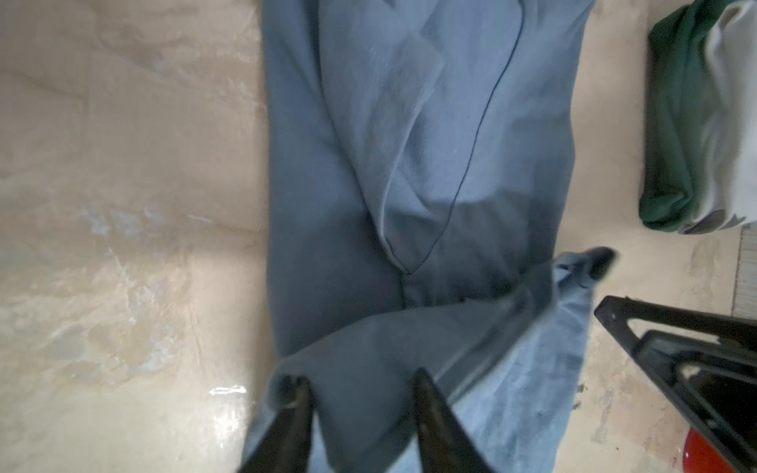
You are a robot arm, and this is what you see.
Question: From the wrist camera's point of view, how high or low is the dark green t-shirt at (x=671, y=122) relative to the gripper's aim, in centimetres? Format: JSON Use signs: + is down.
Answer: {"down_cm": -6}

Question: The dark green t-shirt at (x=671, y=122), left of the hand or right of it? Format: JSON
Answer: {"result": "right"}

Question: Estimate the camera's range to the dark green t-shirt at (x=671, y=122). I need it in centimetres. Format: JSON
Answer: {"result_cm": 25}

